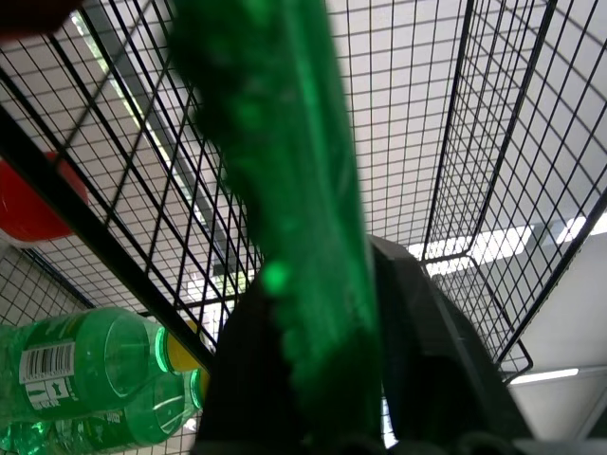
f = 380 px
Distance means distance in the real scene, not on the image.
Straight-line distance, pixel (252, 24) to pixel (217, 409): 67 mm.
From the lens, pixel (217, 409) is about 63 mm away.
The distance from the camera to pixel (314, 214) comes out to 75 mm.
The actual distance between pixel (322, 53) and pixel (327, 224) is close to 32 mm.
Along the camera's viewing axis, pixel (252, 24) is 64 mm out.
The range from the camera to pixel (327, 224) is 76 mm.
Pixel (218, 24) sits 64 mm from the camera.
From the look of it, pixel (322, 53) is 68 mm from the camera.
